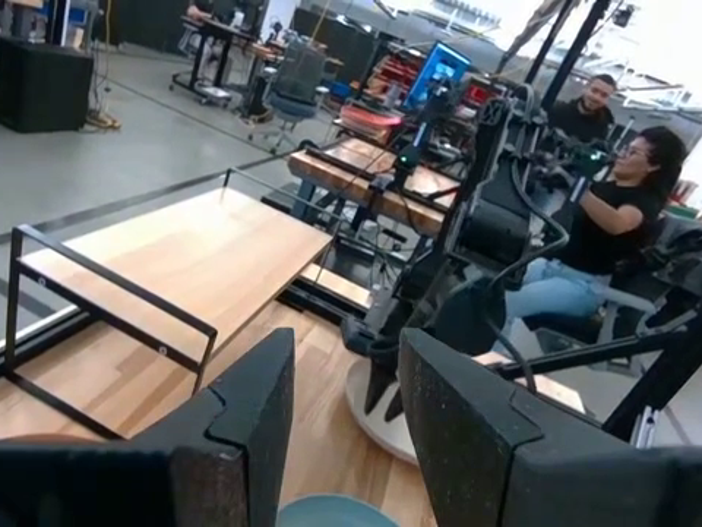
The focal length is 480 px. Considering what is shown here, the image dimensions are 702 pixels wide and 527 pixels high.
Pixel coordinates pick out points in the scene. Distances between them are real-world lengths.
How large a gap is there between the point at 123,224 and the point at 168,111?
499.3 centimetres

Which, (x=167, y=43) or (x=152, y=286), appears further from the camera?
(x=167, y=43)

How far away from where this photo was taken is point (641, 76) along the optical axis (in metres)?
4.18

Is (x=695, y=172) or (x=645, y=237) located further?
(x=695, y=172)

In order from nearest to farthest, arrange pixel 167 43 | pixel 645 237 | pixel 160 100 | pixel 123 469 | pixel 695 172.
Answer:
pixel 123 469
pixel 645 237
pixel 695 172
pixel 160 100
pixel 167 43

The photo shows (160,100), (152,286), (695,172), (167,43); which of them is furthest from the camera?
(167,43)

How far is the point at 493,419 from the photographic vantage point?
67 mm

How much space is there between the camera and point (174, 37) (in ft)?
17.91

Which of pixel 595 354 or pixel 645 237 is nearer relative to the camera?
pixel 595 354

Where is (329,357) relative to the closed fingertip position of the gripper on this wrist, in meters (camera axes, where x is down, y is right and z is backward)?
(0.123, -0.034, -0.609)

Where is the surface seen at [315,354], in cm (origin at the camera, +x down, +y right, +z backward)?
(13.8, -5.6, -71.3)

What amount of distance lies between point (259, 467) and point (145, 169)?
149.57 inches

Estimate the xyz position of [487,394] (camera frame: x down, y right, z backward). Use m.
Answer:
(0.020, 0.021, -0.075)

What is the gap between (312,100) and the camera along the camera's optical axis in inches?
173.58

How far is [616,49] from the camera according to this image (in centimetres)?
421.6

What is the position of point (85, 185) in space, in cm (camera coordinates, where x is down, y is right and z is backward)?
(-49.1, -166.3, -282.4)

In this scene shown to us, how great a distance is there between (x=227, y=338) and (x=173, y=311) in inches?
2.73

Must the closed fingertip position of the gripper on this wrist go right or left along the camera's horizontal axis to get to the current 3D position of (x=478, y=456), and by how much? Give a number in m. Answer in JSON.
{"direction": "right", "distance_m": 0.018}

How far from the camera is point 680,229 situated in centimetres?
224.7

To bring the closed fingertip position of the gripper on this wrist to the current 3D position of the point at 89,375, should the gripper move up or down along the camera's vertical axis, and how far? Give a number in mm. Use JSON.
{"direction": "down", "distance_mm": 105}

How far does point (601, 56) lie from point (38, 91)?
14.846ft

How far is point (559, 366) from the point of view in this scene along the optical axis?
754 mm

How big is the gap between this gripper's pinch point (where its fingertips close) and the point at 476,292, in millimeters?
351

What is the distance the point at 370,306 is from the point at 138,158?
330.8 centimetres

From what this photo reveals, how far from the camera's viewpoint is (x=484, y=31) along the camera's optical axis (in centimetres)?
409.3

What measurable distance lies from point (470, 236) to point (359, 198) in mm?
1338

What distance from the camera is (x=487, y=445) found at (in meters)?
0.07
